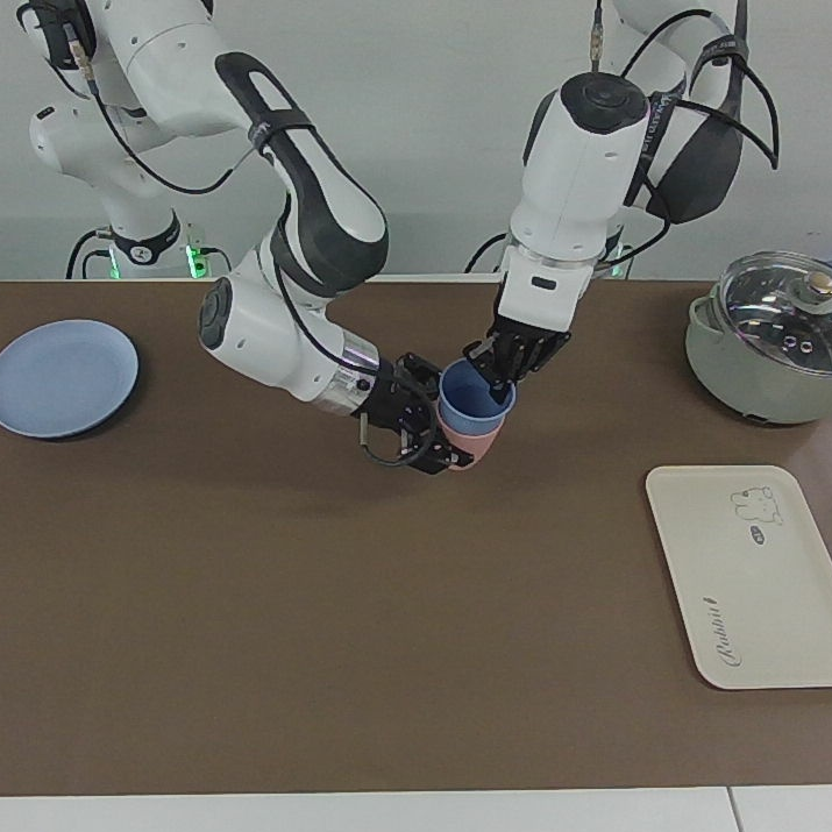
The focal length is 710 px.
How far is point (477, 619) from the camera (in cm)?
89.8
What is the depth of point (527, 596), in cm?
91.9
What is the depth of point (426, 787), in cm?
78.3
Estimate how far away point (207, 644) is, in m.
0.875
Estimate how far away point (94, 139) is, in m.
1.080
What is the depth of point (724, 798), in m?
0.783
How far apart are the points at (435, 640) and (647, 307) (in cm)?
69.5
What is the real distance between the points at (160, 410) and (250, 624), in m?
0.368
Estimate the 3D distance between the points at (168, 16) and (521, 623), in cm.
78.4
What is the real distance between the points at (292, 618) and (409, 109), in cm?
126.4
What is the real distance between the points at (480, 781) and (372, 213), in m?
0.618
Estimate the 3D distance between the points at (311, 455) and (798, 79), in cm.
149.7
